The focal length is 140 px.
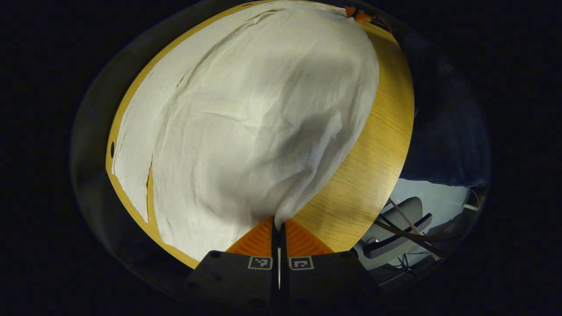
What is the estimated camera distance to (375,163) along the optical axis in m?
0.135

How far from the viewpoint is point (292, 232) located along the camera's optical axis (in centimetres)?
10.8

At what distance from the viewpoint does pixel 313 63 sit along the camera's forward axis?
0.130 meters

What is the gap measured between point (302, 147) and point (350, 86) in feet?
0.326

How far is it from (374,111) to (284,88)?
10.9 cm

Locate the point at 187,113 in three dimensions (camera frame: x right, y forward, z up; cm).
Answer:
(-12.9, 15.5, 7.1)

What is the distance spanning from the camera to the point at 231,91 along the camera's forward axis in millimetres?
145

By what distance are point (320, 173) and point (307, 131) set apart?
0.049 metres

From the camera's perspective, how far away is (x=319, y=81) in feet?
0.432

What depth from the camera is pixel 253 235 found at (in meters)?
0.101

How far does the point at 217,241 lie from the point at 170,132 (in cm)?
19.2

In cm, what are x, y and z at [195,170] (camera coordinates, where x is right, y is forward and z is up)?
(-10.9, 15.5, -1.7)

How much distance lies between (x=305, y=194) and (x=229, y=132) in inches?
4.42

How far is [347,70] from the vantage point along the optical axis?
12.4 centimetres

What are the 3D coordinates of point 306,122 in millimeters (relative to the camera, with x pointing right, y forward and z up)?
(26, 135, 41)

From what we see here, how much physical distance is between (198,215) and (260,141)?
0.146 metres

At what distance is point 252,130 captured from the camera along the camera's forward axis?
5.66 inches

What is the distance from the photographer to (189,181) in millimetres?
156
